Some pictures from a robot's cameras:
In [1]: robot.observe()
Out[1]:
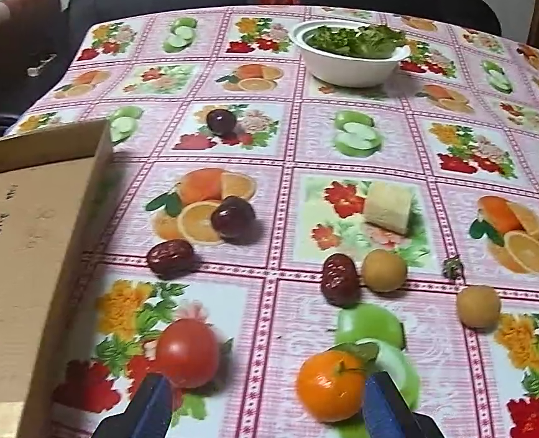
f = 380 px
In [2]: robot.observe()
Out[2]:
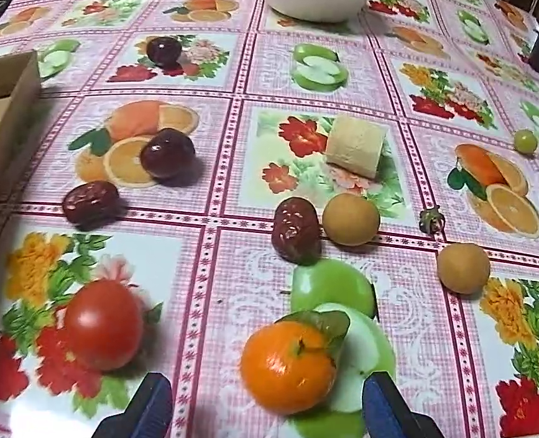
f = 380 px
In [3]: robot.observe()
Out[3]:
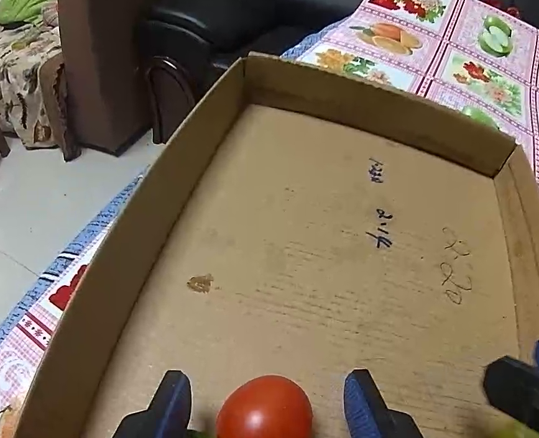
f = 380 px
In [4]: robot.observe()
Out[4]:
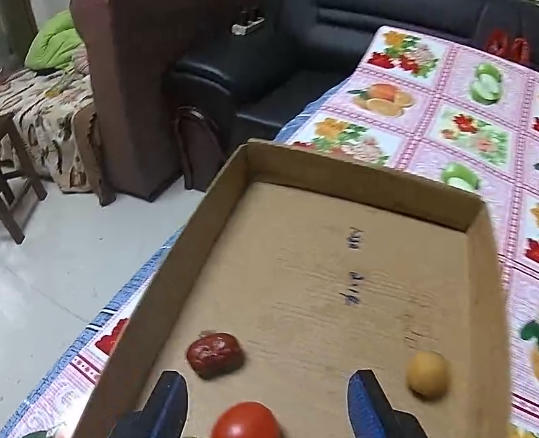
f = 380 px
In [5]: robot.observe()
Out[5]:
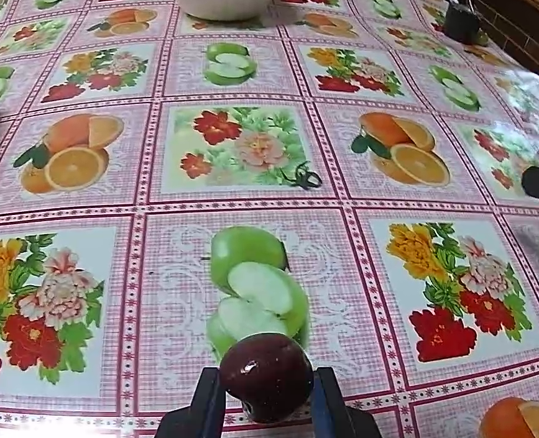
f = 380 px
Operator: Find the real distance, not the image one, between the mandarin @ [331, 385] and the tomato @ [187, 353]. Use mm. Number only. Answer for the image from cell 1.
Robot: 67
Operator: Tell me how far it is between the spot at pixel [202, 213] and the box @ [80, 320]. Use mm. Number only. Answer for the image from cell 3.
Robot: 91
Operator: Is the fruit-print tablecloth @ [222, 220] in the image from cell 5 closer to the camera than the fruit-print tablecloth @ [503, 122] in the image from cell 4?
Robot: yes
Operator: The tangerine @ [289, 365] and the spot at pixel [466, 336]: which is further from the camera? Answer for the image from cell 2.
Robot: spot at pixel [466, 336]
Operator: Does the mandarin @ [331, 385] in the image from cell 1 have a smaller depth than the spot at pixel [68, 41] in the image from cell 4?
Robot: yes
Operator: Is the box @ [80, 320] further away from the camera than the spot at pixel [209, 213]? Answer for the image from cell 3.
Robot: no
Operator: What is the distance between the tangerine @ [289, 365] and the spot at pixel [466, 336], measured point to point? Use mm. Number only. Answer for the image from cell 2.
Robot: 99
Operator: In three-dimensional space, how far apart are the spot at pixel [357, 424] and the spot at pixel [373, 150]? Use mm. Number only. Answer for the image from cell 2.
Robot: 144
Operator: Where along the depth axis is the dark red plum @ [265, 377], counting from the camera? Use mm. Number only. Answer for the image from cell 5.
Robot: 105
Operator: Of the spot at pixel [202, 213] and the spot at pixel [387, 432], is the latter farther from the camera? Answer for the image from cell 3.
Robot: no
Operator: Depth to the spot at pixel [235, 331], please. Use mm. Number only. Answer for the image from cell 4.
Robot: 227
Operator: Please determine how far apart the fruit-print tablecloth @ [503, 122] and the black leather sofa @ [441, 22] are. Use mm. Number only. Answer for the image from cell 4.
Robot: 1059
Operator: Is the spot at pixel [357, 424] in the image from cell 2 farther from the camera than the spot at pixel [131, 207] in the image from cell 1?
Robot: no
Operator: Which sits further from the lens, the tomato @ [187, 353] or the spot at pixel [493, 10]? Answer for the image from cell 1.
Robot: spot at pixel [493, 10]
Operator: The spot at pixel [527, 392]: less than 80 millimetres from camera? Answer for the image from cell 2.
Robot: no
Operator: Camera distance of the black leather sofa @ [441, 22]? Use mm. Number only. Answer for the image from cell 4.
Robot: 1211
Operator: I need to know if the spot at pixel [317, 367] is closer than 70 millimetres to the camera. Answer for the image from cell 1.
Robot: no
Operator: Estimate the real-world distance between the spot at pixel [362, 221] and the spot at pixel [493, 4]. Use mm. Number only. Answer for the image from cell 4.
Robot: 1397
